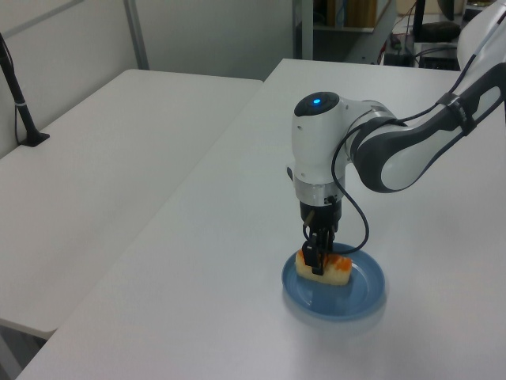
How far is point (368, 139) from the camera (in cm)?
71.3
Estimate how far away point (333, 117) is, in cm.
72.4
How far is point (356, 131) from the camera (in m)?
0.75
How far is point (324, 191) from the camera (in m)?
0.79
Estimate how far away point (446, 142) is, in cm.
69.7
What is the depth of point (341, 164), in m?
0.79
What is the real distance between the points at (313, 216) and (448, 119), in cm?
27.5
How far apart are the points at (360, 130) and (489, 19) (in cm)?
24.2
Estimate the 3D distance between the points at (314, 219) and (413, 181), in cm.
19.7
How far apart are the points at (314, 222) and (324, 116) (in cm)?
21.0
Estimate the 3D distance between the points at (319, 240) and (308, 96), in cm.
26.1
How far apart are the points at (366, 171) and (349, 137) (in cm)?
8.0
